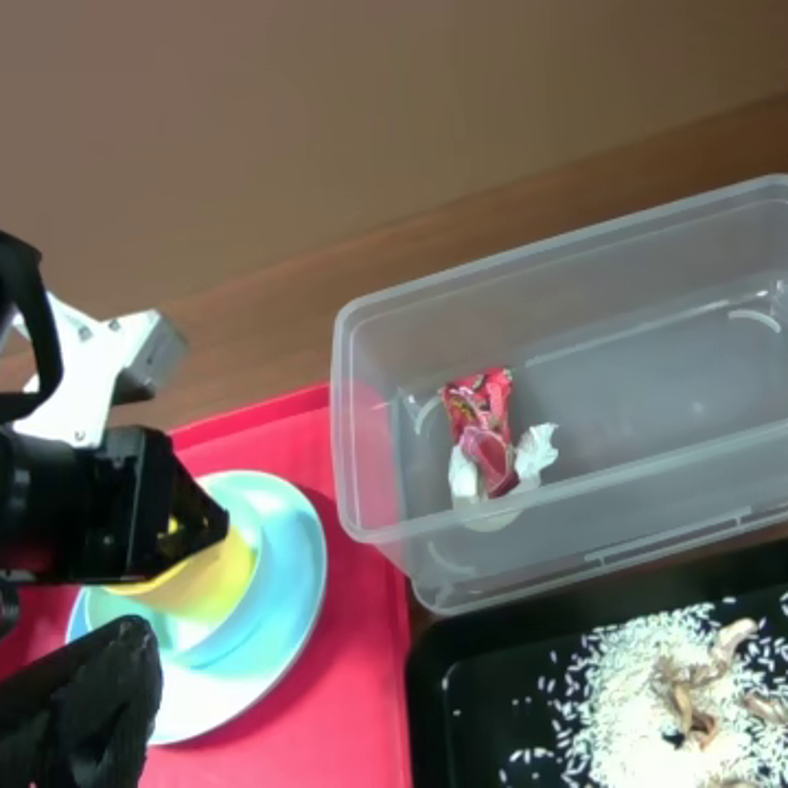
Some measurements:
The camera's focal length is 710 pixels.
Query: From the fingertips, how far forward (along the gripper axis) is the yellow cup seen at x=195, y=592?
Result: Approximately 0.242 meters
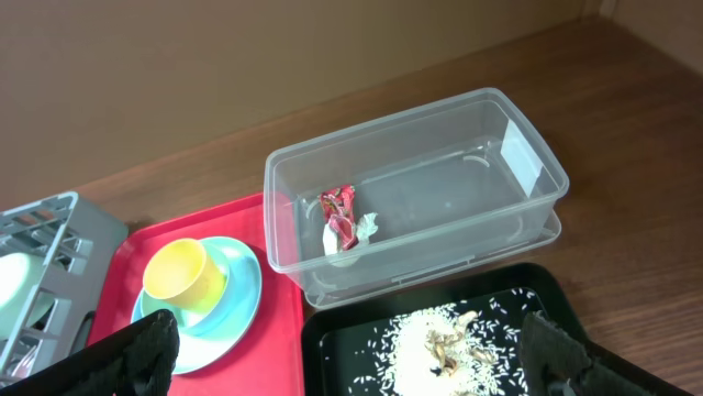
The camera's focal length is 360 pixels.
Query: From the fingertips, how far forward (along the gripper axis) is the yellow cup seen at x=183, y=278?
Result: Approximately 0.261 meters
